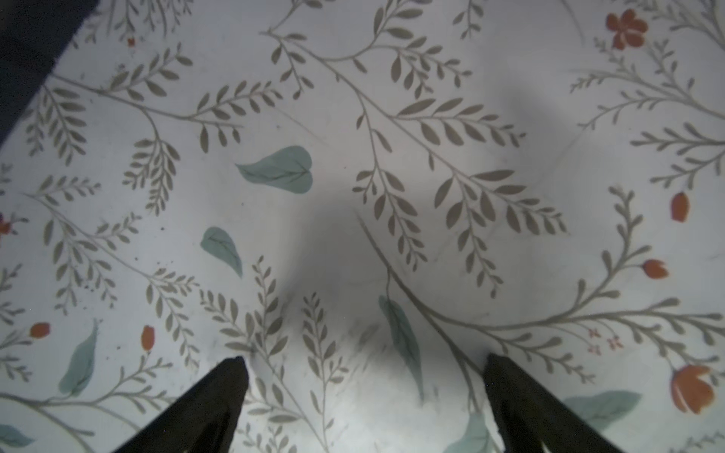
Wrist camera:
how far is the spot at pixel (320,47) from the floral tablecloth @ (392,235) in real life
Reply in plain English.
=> Going straight from the floral tablecloth @ (392,235) to the spot at pixel (320,47) covers 7.9 cm.
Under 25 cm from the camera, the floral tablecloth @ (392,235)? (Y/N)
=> Y
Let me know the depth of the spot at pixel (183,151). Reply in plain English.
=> The spot at pixel (183,151) lies at roughly 10.9 cm from the camera.
